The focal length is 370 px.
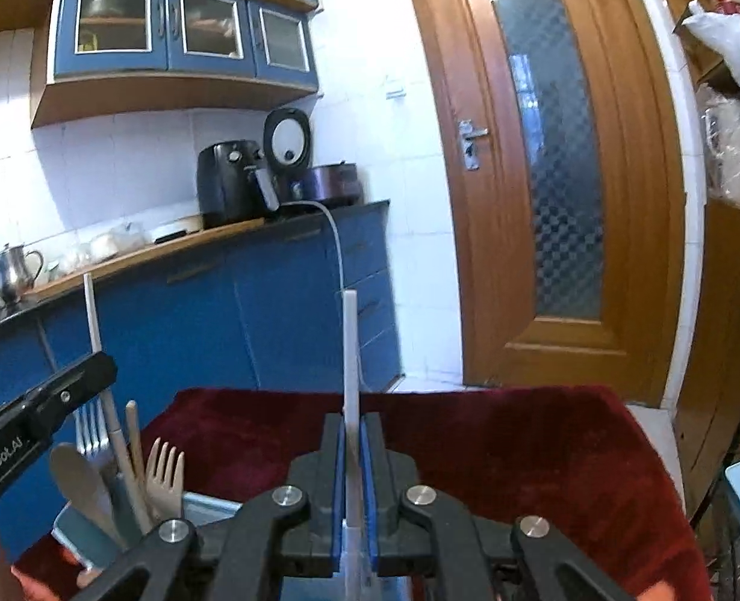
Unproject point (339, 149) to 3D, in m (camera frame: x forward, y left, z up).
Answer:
(1.468, 0.122, 0.640)

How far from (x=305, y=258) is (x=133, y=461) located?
3.136 feet

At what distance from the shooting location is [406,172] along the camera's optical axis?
1.364 metres

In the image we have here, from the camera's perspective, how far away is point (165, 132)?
3.674ft

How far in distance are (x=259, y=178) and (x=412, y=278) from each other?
2.407 ft

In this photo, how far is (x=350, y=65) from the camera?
130.7 cm

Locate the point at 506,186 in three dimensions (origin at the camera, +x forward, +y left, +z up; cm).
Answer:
(117.4, -47.2, 39.9)

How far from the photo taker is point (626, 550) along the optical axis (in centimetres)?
16.4

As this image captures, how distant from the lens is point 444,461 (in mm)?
305

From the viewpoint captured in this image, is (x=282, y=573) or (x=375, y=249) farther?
(x=375, y=249)

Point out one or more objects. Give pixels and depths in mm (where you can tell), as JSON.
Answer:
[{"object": "metal fork", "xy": [90, 431]}, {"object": "blue holder", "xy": [86, 536], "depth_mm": 137}, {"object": "wooden fork", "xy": [165, 476], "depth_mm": 154}, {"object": "wooden spoon", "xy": [80, 488], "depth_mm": 144}, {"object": "white chopstick", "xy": [351, 352]}]

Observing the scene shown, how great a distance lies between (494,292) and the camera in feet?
4.321

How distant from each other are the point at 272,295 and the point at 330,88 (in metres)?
0.989

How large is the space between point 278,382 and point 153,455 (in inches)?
34.10

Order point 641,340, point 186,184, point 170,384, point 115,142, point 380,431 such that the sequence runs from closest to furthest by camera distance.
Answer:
point 380,431 → point 170,384 → point 115,142 → point 641,340 → point 186,184

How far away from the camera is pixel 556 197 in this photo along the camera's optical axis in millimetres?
1107

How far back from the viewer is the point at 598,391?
13.86 inches

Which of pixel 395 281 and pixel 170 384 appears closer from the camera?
pixel 170 384
